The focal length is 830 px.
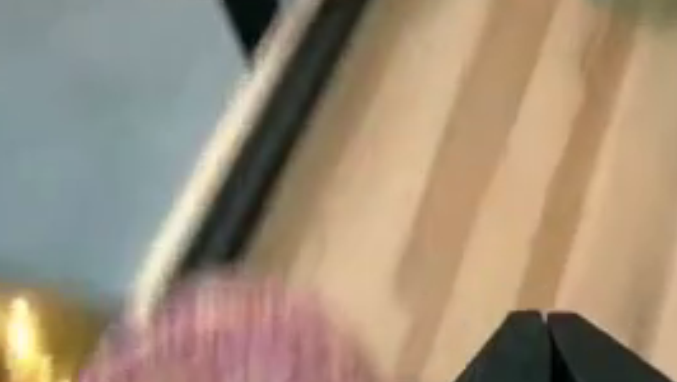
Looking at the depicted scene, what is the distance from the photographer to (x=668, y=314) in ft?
1.051

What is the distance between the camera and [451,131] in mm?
391

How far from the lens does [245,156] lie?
1.294 feet

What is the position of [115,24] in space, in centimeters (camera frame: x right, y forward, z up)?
(-44.1, 177.3, 33.5)

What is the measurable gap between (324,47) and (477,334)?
0.171 meters

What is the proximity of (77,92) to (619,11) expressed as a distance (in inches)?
56.21

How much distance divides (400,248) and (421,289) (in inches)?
0.88

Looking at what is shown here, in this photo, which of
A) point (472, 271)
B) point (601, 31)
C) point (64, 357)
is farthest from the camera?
point (601, 31)

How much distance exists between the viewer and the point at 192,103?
1.612 m

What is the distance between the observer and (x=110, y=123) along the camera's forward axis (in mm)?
1626

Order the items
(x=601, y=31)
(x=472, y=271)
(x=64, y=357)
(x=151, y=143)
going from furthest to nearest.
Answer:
(x=151, y=143) → (x=601, y=31) → (x=472, y=271) → (x=64, y=357)

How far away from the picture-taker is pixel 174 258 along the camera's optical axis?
0.370 meters

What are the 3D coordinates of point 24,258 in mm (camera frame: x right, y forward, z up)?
(-525, 1495, -117)

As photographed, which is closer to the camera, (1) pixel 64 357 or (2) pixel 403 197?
(1) pixel 64 357

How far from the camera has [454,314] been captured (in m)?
0.342

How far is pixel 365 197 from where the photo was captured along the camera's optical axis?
383 millimetres

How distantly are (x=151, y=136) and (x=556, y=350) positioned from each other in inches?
60.75

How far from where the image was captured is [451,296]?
1.137ft

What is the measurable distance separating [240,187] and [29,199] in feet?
4.186

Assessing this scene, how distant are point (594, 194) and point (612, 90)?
0.196ft

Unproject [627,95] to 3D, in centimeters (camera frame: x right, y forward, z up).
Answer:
(13.8, 38.1, 4.6)

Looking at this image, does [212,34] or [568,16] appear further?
[212,34]
